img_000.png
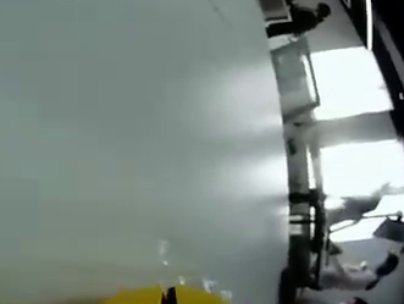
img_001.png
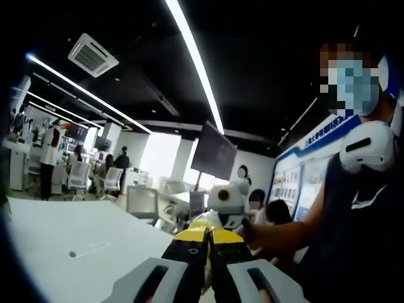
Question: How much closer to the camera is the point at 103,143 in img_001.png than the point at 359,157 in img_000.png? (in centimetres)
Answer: 133.2

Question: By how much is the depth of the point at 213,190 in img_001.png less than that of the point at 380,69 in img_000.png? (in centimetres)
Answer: 393.9

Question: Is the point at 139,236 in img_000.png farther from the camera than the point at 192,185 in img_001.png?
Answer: no

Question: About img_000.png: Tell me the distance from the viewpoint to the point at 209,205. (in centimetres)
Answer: 24.3

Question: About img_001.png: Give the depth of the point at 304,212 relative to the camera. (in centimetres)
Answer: 157.7

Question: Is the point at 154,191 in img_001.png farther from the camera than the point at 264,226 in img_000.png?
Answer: yes

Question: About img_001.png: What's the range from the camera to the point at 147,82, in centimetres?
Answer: 233.6

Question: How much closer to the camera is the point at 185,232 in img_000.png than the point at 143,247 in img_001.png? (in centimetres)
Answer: 38.2

